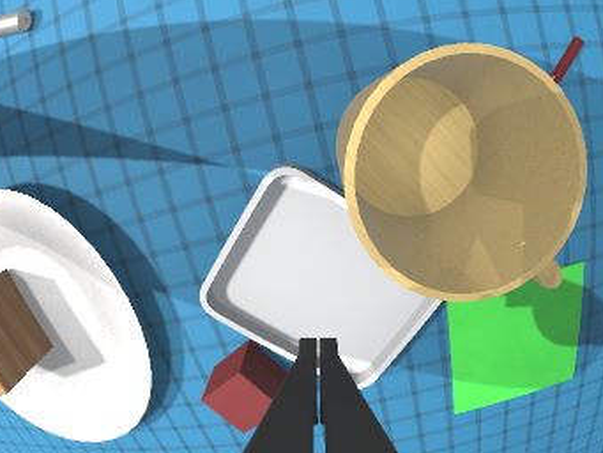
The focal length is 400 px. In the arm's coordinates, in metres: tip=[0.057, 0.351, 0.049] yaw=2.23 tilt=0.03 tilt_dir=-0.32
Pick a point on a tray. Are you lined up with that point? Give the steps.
Tray: at (310, 278)
Where the gripper would land: (321, 263)
Gap right in the picture ~ -0.006 m
Gap up in the picture ~ -0.009 m
Picture right, in the arm's axes = (cos(yaw), sin(yaw)) = (cos(2.23), sin(2.23)) = (-0.612, 0.790)
Picture up, in the arm's axes = (-sin(yaw), cos(yaw)) = (-0.790, -0.612)
Move = gap right * picture right + gap up * picture up = -0.006 * (-0.612, 0.790) + (-0.009) * (-0.790, -0.612) = (0.011, 0.001) m
Goal = tip + move = (0.057, 0.351) + (0.011, 0.001) = (0.068, 0.352) m
Distance to move = sqrt(0.011**2 + 0.001**2) = 0.011 m
Lined up (within 0.02 m)? 0.011 < 0.02, so yes
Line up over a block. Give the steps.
Block: at (243, 386)
Where the gripper would land: (321, 263)
Gap right in the picture ~ -0.045 m
Gap up in the picture ~ -0.064 m
Picture right, in the arm's axes = (cos(yaw), sin(yaw)) = (cos(2.23), sin(2.23)) = (-0.612, 0.790)
Picture up, in the arm's axes = (-sin(yaw), cos(yaw)) = (-0.790, -0.612)
Move = gap right * picture right + gap up * picture up = -0.045 * (-0.612, 0.790) + (-0.064) * (-0.790, -0.612) = (0.078, 0.004) m
Goal = tip + move = (0.057, 0.351) + (0.078, 0.004) = (0.135, 0.355) m
Distance to move = sqrt(0.078**2 + 0.004**2) = 0.078 m
Already lined up (within 0.02 m)? 0.078 >= 0.02, so no
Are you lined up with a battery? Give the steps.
Battery: at (0, 25)
Where the gripper would land: (321, 263)
Gap right in the picture ~ -0.203 m
Gap up in the picture ~ 0.160 m
Picture right, in the arm's axes = (cos(yaw), sin(yaw)) = (cos(2.23), sin(2.23)) = (-0.612, 0.790)
Picture up, in the arm's axes = (-sin(yaw), cos(yaw)) = (-0.790, -0.612)
Move = gap right * picture right + gap up * picture up = -0.203 * (-0.612, 0.790) + 0.160 * (-0.790, -0.612) = (-0.002, -0.258) m
Goal = tip + move = (0.057, 0.351) + (-0.002, -0.258) = (0.055, 0.093) m
Distance to move = sqrt((-0.002)**2 + (-0.258)**2) = 0.258 m
Lined up (within 0.02 m)? 0.258 >= 0.02, so no
